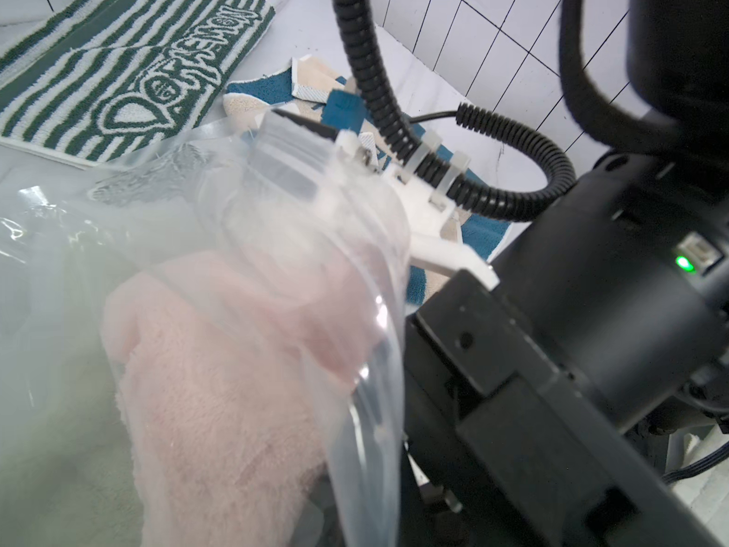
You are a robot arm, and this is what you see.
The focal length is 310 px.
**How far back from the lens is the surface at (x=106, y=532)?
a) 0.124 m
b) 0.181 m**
b

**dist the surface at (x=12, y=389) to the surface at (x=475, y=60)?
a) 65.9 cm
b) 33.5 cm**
a

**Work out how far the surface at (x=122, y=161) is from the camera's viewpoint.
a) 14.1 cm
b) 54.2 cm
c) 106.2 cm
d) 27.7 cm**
d

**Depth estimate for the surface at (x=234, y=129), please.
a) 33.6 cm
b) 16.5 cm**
a

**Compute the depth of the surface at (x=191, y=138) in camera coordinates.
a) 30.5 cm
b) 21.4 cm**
a

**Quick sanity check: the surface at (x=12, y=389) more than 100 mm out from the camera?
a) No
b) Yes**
b

